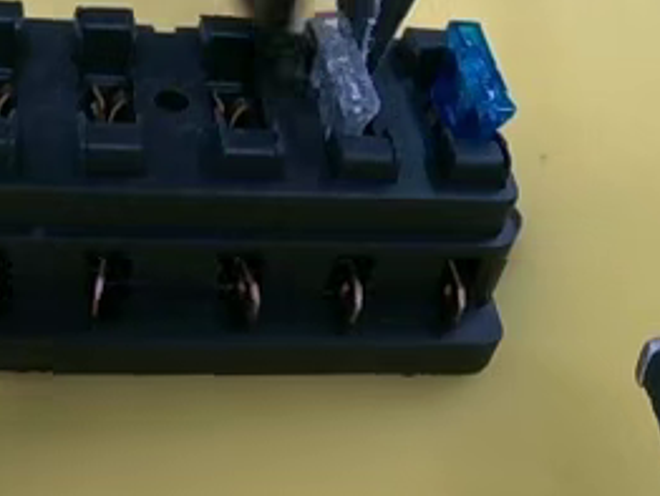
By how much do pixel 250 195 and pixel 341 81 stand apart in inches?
0.77

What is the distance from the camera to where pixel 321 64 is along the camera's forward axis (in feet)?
0.441

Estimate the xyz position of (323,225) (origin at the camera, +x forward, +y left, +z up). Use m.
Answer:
(0.130, 0.001, 0.003)

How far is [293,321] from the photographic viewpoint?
137mm

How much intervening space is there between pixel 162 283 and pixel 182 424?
0.021 m

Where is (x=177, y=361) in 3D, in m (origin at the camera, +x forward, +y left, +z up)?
(0.135, 0.021, -0.016)

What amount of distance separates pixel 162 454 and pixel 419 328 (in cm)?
4.0

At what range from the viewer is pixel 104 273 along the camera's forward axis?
127 mm

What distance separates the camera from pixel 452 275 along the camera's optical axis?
0.138 meters

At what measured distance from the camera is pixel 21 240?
12.2cm

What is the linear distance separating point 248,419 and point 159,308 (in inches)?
0.84

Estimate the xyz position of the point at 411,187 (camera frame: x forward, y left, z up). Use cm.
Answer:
(13.0, -1.0, 0.8)

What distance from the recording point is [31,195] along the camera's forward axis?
0.119m

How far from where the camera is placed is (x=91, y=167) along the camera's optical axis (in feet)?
0.399

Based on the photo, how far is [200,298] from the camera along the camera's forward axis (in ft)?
0.441

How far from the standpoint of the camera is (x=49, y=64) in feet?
0.444
